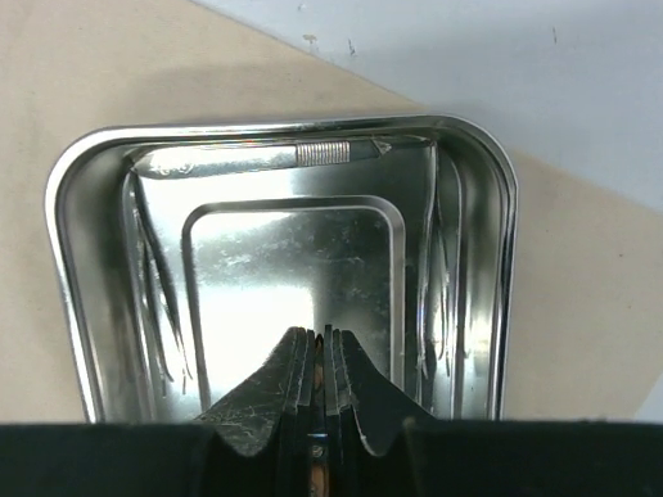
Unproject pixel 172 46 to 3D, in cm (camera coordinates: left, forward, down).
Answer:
(6.1, 19.6, -7.8)

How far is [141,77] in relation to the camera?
0.20m

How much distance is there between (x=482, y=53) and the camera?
0.655ft

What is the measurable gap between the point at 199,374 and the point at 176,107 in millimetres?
117

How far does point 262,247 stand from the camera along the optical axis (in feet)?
0.70

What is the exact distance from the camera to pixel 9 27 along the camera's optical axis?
0.634 ft

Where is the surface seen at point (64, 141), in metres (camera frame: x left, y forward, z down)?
(0.108, 0.203, -0.043)

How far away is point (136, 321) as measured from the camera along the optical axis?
0.22m

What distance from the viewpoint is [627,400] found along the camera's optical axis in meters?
0.24

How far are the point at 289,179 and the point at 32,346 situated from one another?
139mm

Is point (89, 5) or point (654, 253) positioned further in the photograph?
point (654, 253)

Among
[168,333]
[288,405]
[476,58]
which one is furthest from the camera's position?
[168,333]

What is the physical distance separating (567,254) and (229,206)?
0.477 ft

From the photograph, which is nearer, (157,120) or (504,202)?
(504,202)

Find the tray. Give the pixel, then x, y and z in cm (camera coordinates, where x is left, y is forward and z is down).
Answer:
[61,220], at (9.1, 16.7, -0.9)

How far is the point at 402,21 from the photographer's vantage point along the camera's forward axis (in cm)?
19.6

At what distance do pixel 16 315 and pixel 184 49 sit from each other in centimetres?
13.7

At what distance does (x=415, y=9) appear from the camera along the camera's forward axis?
0.20m
